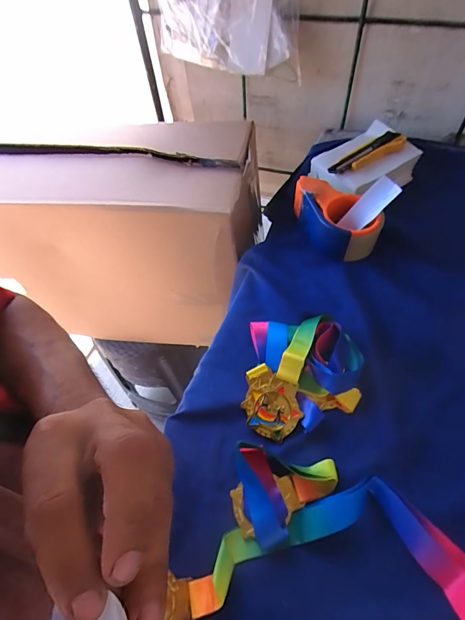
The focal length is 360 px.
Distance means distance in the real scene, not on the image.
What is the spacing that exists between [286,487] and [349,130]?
0.64 metres

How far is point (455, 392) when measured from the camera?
0.40m

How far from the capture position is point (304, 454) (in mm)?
380

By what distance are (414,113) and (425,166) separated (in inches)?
5.17

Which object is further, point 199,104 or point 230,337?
point 199,104

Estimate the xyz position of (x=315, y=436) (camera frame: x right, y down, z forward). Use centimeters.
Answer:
(9.0, 13.7, 38.9)

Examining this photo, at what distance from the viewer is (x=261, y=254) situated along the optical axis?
532 millimetres

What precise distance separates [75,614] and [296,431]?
11.21 inches

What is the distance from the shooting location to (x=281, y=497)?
0.36 m

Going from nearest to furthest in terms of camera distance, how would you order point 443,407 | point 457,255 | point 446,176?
1. point 443,407
2. point 457,255
3. point 446,176

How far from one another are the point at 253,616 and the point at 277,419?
0.547 feet

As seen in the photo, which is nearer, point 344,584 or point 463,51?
point 344,584

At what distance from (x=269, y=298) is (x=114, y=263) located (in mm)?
331

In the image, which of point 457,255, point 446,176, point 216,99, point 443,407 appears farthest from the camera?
point 216,99

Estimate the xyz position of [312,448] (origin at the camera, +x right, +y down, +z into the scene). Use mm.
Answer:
(86, 147, 382)

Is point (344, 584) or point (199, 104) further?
point (199, 104)

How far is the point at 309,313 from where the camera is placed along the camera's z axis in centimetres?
46.2

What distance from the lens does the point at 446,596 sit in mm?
307

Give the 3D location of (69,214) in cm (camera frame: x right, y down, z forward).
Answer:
(-26.7, -15.8, 58.3)

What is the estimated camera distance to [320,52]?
59.8 cm

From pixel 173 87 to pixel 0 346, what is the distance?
0.72 metres

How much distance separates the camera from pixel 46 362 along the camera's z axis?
30.4cm

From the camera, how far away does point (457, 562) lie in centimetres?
30.9
